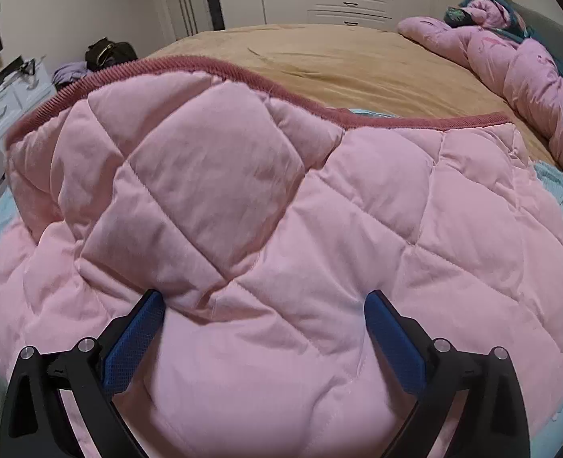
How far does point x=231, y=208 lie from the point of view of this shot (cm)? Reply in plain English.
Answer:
About 11.0 cm from the camera.
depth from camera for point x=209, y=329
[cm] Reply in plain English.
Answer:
It's roughly 10.0 cm from the lens.
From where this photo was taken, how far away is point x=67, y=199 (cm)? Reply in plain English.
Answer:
Point x=67, y=199 sits about 9.7 cm away.
